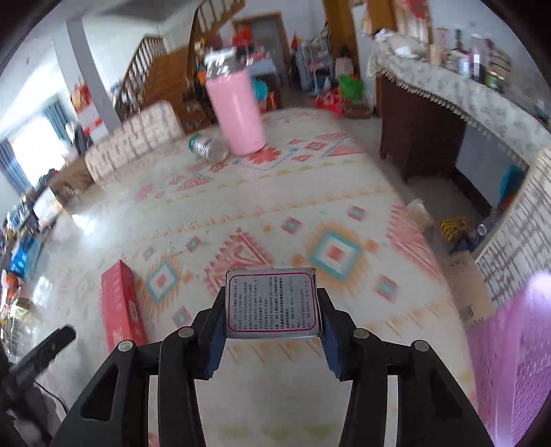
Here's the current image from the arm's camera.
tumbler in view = 1
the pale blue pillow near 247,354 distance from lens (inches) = Pale blue pillow not found
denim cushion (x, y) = Denim cushion not found
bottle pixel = 206,147
